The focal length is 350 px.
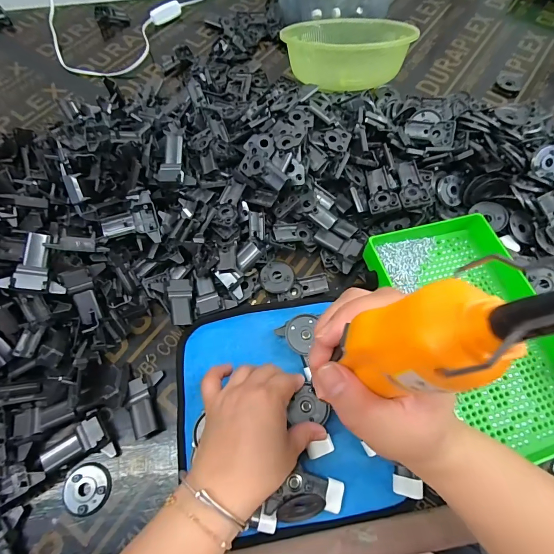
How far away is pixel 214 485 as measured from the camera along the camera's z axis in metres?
0.241

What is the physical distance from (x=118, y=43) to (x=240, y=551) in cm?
76.2

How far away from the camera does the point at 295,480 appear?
11.89 inches

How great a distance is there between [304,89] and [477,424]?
42.5 centimetres

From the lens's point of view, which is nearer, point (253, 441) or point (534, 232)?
point (253, 441)

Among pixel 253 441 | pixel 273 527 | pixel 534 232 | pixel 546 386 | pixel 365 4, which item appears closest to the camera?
pixel 253 441

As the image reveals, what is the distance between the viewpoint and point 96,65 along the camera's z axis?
1.960ft

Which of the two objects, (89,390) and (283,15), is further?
(283,15)

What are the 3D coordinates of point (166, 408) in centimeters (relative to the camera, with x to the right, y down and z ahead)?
(-11.2, 13.4, 35.5)

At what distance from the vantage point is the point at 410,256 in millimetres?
396

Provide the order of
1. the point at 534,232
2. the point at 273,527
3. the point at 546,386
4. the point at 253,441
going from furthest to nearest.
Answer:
the point at 534,232 > the point at 546,386 > the point at 273,527 > the point at 253,441

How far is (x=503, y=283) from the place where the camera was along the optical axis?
0.394 m

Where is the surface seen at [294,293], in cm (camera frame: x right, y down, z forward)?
(2.1, 1.9, 40.8)

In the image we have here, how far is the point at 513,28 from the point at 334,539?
2.794 feet

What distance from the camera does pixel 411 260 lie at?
0.395 metres

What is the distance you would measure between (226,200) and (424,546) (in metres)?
0.387

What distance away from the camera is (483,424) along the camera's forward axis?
1.066 feet

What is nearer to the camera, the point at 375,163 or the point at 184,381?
the point at 184,381

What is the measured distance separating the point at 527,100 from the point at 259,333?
21.92 inches

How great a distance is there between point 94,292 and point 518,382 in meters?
0.444

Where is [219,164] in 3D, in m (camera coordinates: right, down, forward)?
(-0.069, -0.136, 0.419)

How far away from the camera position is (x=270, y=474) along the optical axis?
258mm

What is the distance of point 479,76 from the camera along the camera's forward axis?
573mm
